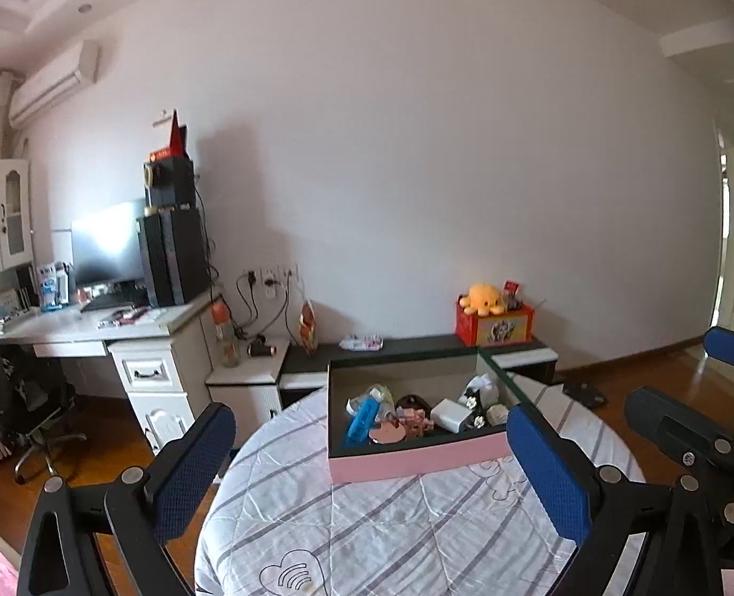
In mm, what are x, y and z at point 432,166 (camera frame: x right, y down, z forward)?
(289, -587, 1368)

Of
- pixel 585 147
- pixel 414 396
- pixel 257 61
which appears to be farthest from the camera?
pixel 585 147

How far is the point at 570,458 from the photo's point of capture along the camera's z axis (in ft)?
0.234

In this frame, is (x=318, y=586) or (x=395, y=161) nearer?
(x=318, y=586)

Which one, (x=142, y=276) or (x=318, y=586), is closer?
(x=318, y=586)

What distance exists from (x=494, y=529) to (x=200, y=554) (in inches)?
12.55

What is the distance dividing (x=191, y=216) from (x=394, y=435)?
4.011 ft

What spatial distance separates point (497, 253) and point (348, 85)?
3.438 ft

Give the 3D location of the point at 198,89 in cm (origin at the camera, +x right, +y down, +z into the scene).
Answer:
(-79.9, -100.2, 118.8)

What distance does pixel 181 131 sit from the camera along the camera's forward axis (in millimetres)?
1090

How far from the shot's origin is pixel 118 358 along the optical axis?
913 millimetres

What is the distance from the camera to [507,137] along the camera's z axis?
135.2 centimetres

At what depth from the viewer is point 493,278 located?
4.960ft

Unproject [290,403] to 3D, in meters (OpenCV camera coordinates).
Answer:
(-0.298, 0.407, 1.211)

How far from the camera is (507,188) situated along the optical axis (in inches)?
55.62

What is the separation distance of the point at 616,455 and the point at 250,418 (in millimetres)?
1219

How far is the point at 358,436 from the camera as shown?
0.373m

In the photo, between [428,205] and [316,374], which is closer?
[316,374]

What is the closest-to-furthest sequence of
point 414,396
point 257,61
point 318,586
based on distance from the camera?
point 318,586 < point 414,396 < point 257,61

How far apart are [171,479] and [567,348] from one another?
201.9 centimetres

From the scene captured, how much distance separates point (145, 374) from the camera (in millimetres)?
940

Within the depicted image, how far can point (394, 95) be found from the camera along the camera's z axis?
1.278m

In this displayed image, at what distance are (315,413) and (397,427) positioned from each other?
169 millimetres
